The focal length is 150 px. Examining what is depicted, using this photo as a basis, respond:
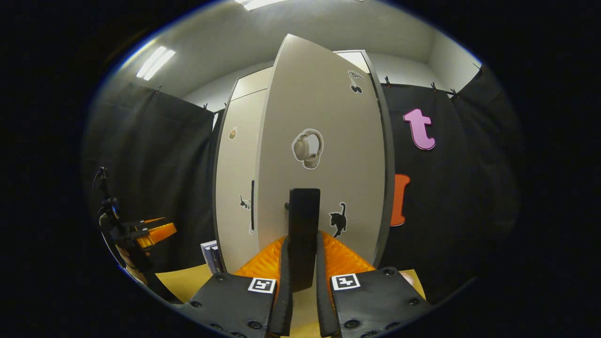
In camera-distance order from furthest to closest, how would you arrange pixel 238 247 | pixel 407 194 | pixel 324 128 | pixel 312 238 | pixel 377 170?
pixel 407 194 → pixel 238 247 → pixel 377 170 → pixel 324 128 → pixel 312 238

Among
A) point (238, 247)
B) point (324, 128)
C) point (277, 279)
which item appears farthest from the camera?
point (238, 247)

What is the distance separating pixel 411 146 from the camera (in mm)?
666

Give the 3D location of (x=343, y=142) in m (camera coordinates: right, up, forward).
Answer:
(0.066, 0.053, 0.224)

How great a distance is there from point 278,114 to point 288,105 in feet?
0.07

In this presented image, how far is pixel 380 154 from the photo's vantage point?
0.891 ft

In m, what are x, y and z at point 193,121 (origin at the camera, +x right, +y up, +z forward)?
(-0.943, 0.504, 0.981)

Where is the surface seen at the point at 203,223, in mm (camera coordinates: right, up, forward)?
(-785, -454, 944)

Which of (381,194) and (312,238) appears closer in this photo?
(312,238)

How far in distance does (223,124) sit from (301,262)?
55.9 cm

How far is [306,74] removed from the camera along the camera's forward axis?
0.20m

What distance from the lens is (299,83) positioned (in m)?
0.20

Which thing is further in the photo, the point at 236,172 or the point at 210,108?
the point at 210,108

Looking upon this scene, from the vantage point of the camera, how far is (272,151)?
0.17 m

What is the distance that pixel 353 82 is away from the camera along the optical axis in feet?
0.86

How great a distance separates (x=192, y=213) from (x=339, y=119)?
120.7cm

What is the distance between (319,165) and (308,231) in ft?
0.33

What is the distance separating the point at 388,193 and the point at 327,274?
250 mm

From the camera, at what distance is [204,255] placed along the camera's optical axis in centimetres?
48.7

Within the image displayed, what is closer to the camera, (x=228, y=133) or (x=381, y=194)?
(x=381, y=194)

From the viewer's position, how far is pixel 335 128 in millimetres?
217

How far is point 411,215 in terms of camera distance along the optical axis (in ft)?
2.07

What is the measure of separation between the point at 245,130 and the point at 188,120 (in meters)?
1.01
